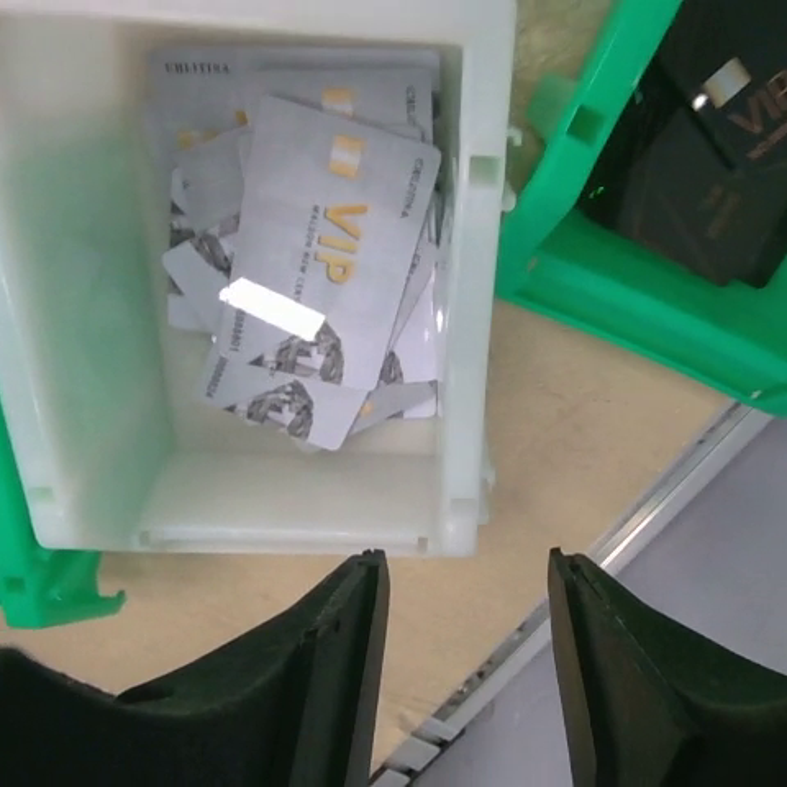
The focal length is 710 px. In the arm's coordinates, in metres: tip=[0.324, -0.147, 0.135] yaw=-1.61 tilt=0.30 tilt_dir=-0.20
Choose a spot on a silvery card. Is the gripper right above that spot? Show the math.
Silvery card: at (336, 179)
Where the gripper would land: (457, 456)
Gap right in the image ≈ -0.034 m
Gap up in the image ≈ 0.064 m
Image right, in the arm's axes = (cos(yaw), sin(yaw)) = (cos(-1.61), sin(-1.61)) = (-0.039, -0.999)
Image up, in the arm's axes = (-sin(yaw), cos(yaw)) = (0.999, -0.039)
Move = gap right · image right + gap up · image up = -0.034 · (-0.039, -0.999) + 0.064 · (0.999, -0.039) = (0.065, 0.031) m
New position = tip + move = (0.324, -0.147) + (0.065, 0.031) = (0.389, -0.116) m
Distance to move = √(0.065² + 0.031²) = 0.072 m
Lined up (within 0.02 m)? 0.072 ≥ 0.02, so no
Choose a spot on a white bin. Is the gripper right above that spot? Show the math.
White bin: at (150, 474)
Where the gripper would land: (457, 456)
Gap right in the image ≈ -0.105 m
Gap up in the image ≈ -0.033 m
Image right, in the arm's axes = (cos(yaw), sin(yaw)) = (cos(-1.61), sin(-1.61)) = (-0.039, -0.999)
Image up, in the arm's axes = (-sin(yaw), cos(yaw)) = (0.999, -0.039)
Move = gap right · image right + gap up · image up = -0.105 · (-0.039, -0.999) + (-0.033) · (0.999, -0.039) = (-0.029, 0.106) m
New position = tip + move = (0.324, -0.147) + (-0.029, 0.106) = (0.295, -0.041) m
Distance to move = √((-0.029)² + 0.106²) = 0.110 m
Lined up (within 0.02 m)? 0.110 ≥ 0.02, so no
